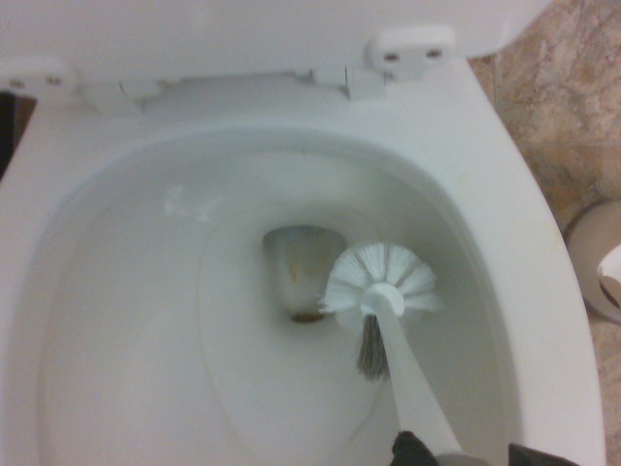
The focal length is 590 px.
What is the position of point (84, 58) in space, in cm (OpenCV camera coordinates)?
(-10.6, -7.8, 27.6)

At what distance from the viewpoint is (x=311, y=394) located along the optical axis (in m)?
0.476

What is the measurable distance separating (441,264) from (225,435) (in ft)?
0.722

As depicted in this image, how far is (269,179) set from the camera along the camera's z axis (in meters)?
0.419

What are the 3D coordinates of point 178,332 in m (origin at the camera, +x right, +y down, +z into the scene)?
(-0.105, 0.083, 0.463)

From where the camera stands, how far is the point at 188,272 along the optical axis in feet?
1.543

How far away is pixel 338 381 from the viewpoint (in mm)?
478

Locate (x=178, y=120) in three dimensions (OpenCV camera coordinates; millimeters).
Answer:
(-77, -61, 337)

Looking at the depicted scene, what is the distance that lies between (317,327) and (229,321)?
80 millimetres

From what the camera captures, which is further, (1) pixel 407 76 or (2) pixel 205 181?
(2) pixel 205 181

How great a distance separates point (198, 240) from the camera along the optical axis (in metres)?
0.465

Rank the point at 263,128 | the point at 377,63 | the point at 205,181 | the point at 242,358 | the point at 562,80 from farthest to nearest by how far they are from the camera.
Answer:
the point at 562,80, the point at 242,358, the point at 205,181, the point at 263,128, the point at 377,63

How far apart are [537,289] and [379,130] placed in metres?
0.117

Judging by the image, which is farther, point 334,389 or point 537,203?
point 334,389

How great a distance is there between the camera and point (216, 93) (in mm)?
335

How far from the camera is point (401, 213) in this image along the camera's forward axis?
0.396 meters

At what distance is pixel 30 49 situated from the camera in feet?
0.873

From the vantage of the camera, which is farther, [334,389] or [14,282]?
[334,389]

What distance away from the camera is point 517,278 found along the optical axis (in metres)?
0.299

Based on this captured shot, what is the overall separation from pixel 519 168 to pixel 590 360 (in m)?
0.102

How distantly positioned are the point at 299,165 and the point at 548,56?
43.9 cm

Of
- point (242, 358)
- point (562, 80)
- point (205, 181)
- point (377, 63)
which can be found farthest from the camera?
point (562, 80)

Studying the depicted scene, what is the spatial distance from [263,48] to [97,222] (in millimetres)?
169
